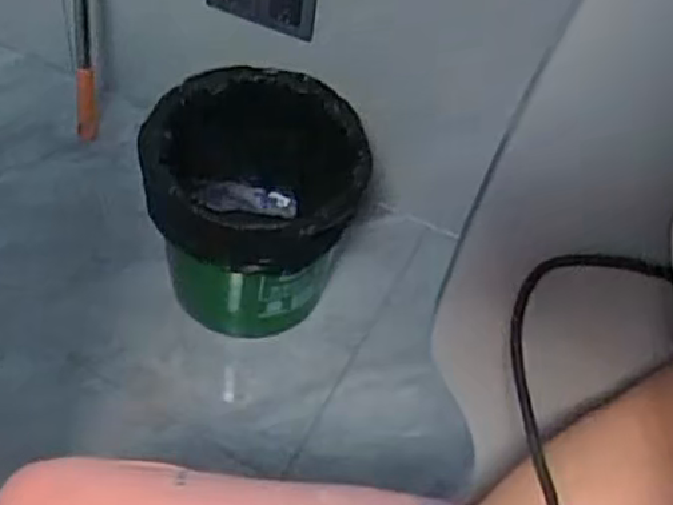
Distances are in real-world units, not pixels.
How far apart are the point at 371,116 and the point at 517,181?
2.416ft

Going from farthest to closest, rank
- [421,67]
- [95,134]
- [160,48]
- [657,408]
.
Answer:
[160,48] → [95,134] → [421,67] → [657,408]

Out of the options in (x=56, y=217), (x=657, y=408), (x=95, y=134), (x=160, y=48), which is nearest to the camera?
(x=657, y=408)

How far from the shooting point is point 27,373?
1095 mm

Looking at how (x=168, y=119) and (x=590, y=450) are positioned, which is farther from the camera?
(x=168, y=119)

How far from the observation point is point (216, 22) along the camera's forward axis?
4.993 ft

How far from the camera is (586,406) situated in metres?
0.48

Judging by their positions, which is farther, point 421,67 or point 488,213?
point 421,67

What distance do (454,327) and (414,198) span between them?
0.80 m

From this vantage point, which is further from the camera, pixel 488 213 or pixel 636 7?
pixel 488 213

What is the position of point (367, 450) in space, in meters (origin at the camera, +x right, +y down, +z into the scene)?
(0.032, 0.241, 1.097)

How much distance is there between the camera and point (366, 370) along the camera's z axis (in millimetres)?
1154

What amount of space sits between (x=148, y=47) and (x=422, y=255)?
2.187 feet

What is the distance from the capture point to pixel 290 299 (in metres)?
1.10

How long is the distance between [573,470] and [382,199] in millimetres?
894

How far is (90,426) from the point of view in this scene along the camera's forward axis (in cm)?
106.5

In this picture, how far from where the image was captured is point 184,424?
1.09 meters

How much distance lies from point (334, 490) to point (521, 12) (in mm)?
656

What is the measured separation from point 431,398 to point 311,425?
0.505ft

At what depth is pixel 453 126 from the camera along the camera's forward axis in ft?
3.75

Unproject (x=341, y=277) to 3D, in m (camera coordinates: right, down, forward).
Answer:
(0.002, 0.033, 1.235)

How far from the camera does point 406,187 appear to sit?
125.1 centimetres

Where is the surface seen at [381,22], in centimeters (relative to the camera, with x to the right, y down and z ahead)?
(5.1, -27.5, 101.5)
